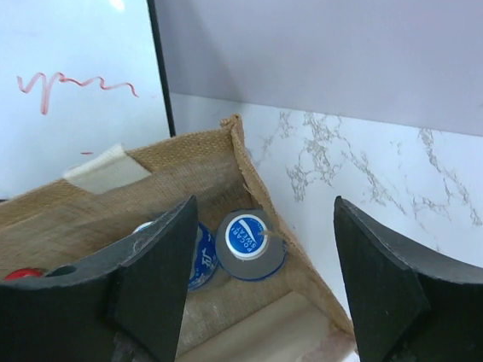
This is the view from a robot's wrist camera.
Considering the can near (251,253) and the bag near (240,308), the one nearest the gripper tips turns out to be the can.
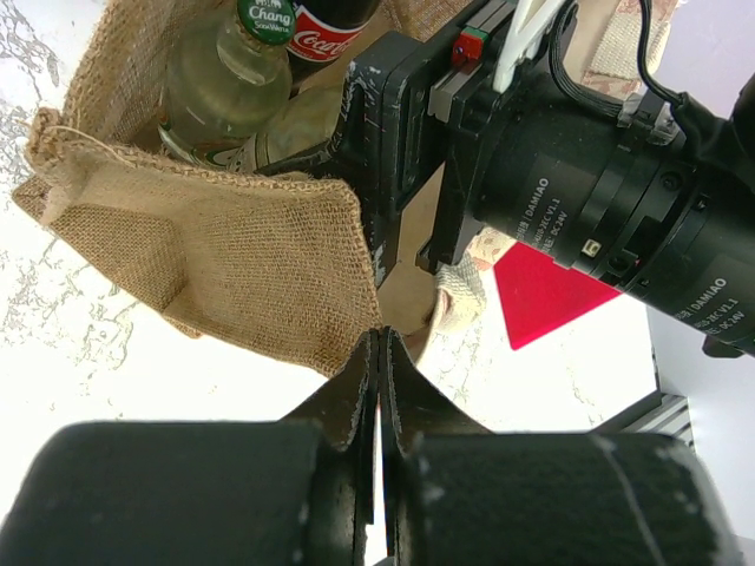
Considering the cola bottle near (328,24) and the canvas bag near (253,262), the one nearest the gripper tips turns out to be the canvas bag.
